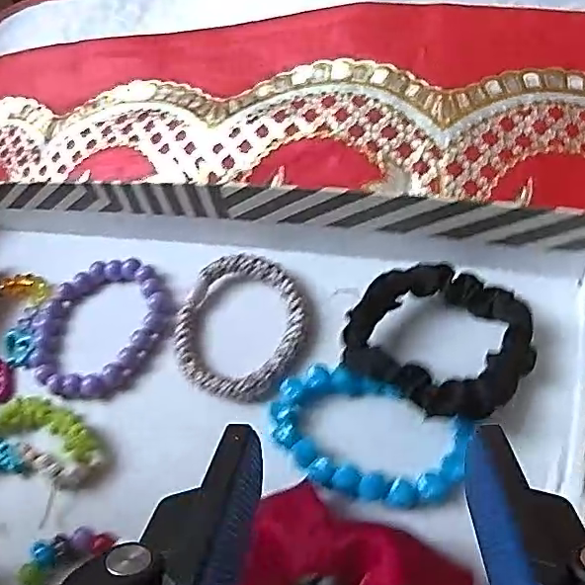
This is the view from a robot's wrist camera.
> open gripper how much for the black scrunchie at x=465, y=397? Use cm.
approx. 6.3 cm
